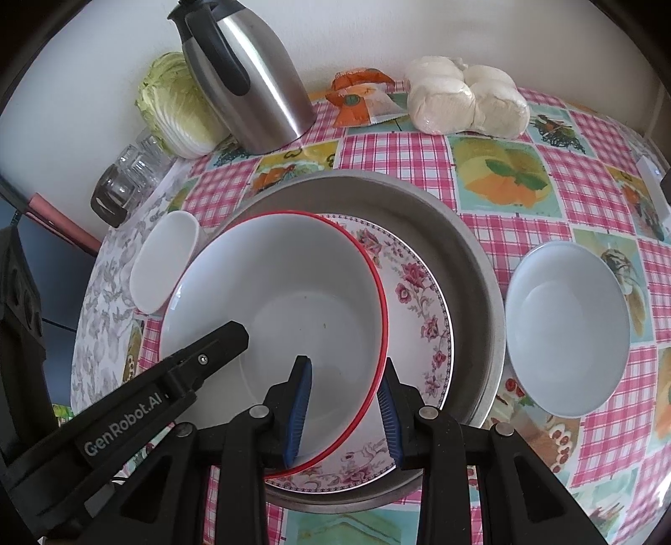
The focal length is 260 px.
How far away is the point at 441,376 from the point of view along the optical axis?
0.12 m

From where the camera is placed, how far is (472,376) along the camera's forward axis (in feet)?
0.40

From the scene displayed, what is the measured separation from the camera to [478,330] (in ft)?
0.42

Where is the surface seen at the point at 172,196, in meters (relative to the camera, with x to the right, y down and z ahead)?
(-0.301, -0.178, 0.365)

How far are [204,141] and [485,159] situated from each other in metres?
0.41

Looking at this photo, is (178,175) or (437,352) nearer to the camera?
(437,352)

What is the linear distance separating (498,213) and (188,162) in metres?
0.52

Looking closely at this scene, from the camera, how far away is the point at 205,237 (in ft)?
0.71

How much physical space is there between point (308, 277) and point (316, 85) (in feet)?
1.46

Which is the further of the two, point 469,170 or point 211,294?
point 469,170

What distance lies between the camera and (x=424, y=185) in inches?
8.93

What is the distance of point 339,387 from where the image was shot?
0.424ft

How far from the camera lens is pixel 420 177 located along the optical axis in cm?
23.1

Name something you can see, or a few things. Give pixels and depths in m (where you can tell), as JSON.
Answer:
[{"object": "cabbage", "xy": [176, 105], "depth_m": 0.242}, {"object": "checked tablecloth", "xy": [394, 155], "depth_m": 0.247}, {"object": "orange packet", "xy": [360, 96], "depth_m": 0.244}, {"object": "steel thermos jug", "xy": [251, 79]}, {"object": "round white bowl", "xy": [566, 327]}, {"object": "floral plate", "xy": [419, 293], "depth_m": 0.148}]

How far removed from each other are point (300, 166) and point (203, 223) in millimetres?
148

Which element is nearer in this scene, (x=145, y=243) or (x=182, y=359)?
(x=182, y=359)

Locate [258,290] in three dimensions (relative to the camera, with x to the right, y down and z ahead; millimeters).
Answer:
(-49, -3, 150)

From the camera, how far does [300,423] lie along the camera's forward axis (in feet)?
0.27
